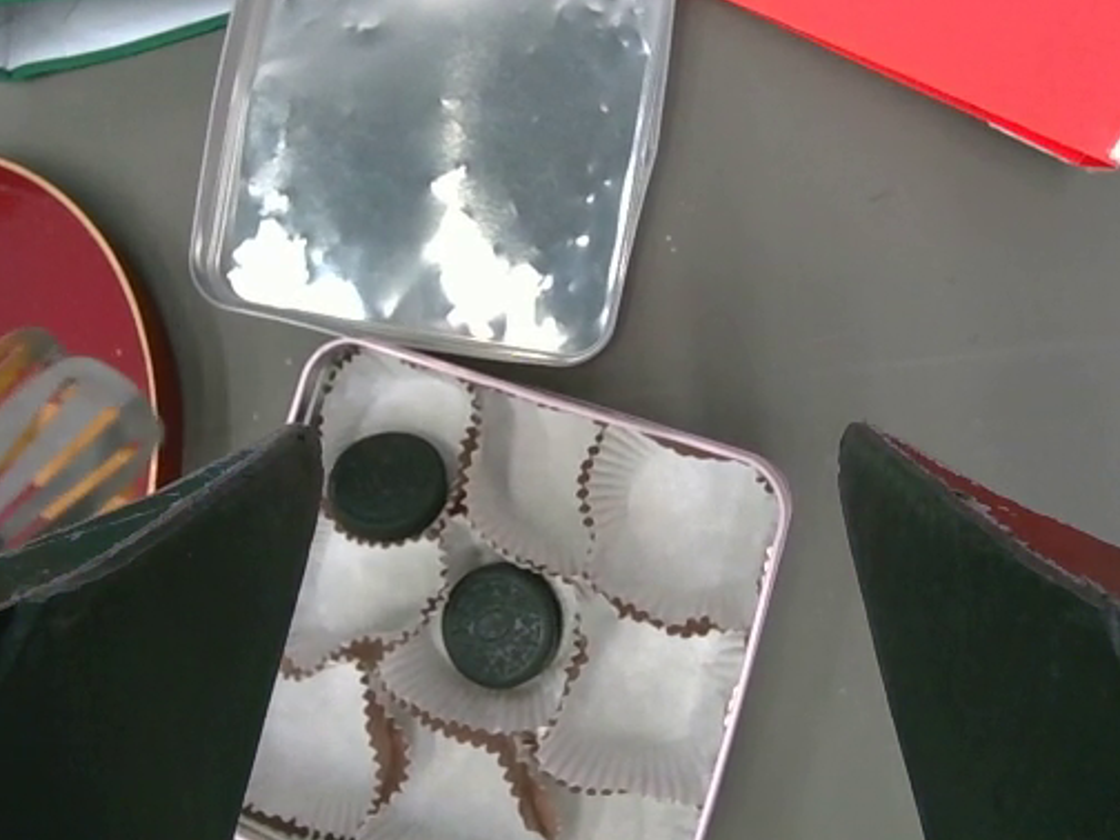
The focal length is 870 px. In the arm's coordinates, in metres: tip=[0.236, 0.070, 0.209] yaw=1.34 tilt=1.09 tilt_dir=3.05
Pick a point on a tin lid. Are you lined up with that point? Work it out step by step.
Tin lid: pixel (447, 118)
Where the gripper would land if it went straight down: (703, 475)
Error right in the image ~ -0.103 m
Error up in the image ~ 0.147 m
Image right, in the arm's axes = (cos(yaw), sin(yaw)) = (cos(1.34), sin(1.34)) = (0.229, 0.973)
Image up, in the arm's axes = (-sin(yaw), cos(yaw)) = (-0.973, 0.229)
Move = error right * image right + error up * image up = -0.103 * (0.229, 0.973) + 0.147 * (-0.973, 0.229) = (-0.167, -0.067) m
Target = tip + move = (0.236, 0.070) + (-0.167, -0.067) = (0.069, 0.003) m
Length of the move = sqrt((-0.167)**2 + (-0.067)**2) = 0.180 m
Lined up (within 0.02 m)? 0.180 >= 0.02, so no
